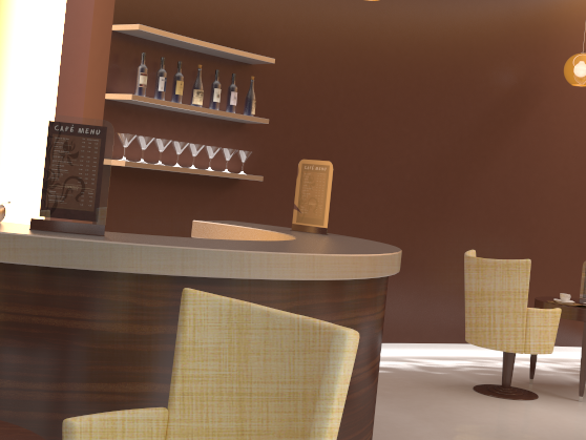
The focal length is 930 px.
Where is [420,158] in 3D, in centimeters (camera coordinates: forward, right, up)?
(805, 111, 54)

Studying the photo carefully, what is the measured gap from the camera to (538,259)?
28.4 ft

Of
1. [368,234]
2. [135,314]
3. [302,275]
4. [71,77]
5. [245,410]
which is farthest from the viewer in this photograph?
[368,234]

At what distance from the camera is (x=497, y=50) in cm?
832

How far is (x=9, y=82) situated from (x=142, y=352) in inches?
145

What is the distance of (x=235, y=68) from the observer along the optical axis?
690 cm

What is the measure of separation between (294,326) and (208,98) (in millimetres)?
4348

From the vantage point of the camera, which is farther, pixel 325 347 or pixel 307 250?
pixel 307 250

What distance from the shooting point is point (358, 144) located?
771 centimetres

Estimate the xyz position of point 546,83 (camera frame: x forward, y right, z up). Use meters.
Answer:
(8.56, 2.37, 1.28)

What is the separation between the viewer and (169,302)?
3.27 meters

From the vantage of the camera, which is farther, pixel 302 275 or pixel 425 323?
pixel 425 323

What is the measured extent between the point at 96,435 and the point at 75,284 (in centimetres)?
76

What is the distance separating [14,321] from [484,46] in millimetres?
6046

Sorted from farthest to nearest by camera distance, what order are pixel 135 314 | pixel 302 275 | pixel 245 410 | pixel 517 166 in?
pixel 517 166 > pixel 302 275 > pixel 135 314 > pixel 245 410

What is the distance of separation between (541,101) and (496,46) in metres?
0.70

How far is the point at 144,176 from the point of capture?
21.0 feet

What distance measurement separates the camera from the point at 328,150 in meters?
7.54

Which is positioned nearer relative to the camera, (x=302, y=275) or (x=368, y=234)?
(x=302, y=275)

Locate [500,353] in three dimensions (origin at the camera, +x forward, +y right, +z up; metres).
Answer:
(8.68, 1.95, -1.25)

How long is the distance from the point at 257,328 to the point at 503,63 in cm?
627

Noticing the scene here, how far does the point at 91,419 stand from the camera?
253cm

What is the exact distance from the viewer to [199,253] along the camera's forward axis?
10.6 ft
